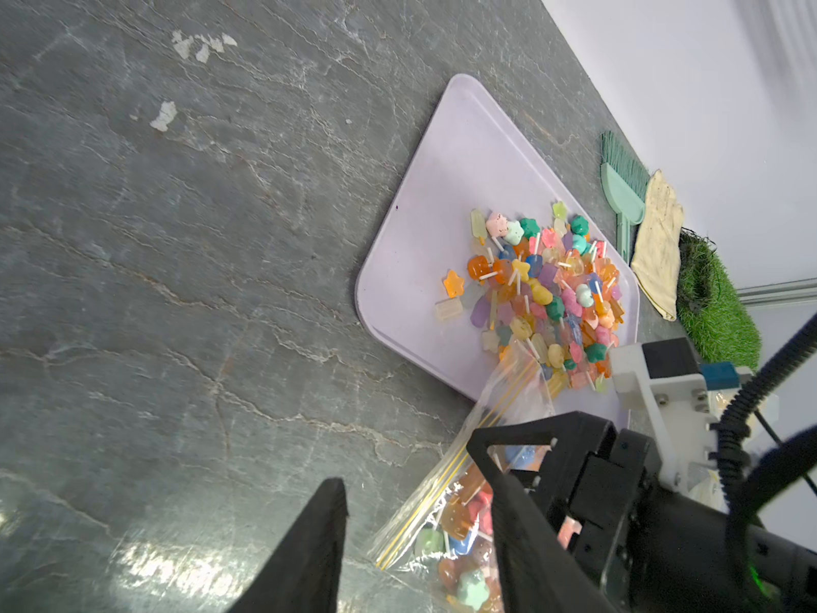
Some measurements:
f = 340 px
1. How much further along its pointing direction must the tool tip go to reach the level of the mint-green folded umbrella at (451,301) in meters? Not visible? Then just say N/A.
N/A
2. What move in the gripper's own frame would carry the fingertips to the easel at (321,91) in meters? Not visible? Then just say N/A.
N/A
3. If we only count the gripper's forward direction, how far is the tray at (447,174) from the fingertips in meters? Not visible? Then just say N/A.
0.27 m
